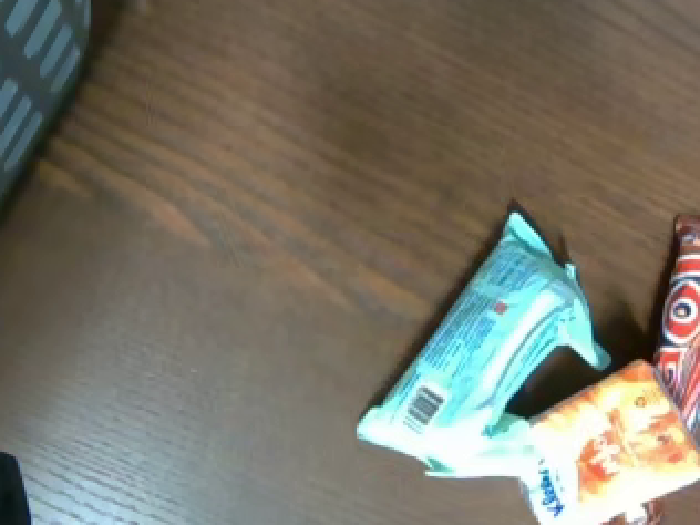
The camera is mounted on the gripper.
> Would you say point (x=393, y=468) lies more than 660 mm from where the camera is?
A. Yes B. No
B
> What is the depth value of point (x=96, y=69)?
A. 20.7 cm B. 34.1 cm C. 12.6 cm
B
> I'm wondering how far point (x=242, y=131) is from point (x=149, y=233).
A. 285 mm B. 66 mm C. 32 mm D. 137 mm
B
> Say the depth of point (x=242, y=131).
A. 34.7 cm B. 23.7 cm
A
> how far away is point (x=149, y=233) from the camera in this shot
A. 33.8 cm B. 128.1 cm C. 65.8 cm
A
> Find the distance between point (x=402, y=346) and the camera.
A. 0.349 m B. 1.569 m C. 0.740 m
A
